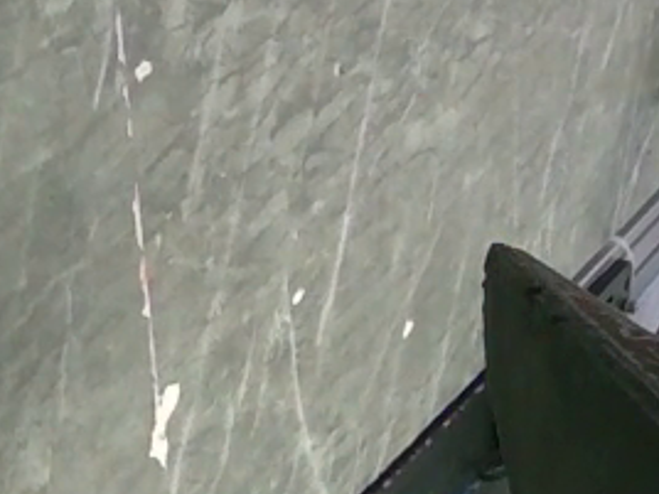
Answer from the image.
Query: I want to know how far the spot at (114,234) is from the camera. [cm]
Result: The camera sees the spot at (114,234) at a depth of 34.5 cm.
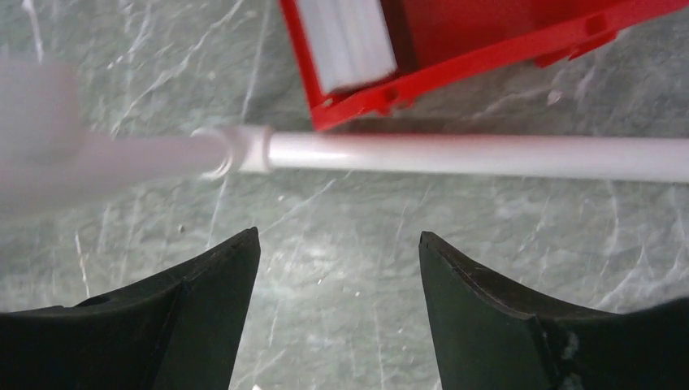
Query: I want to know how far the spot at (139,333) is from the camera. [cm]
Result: The camera sees the spot at (139,333) at a depth of 6.6 cm.
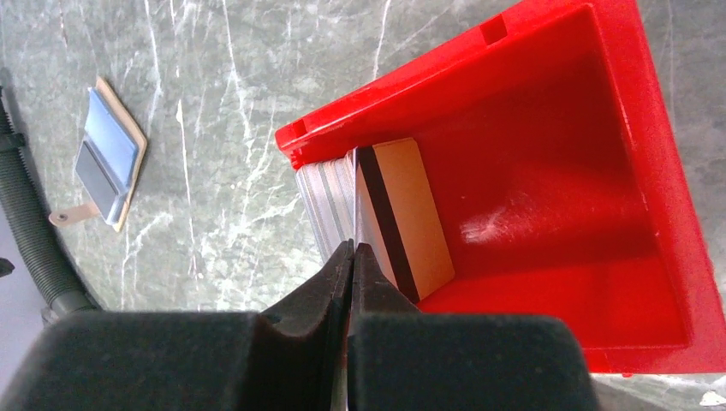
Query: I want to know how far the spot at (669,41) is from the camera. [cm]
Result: The camera sees the spot at (669,41) at a depth of 15.2 cm.
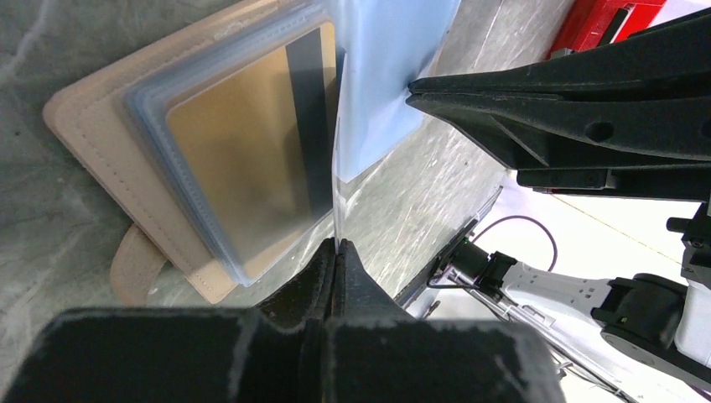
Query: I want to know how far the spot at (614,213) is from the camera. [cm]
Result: The camera sees the spot at (614,213) at a depth of 79.7 cm.
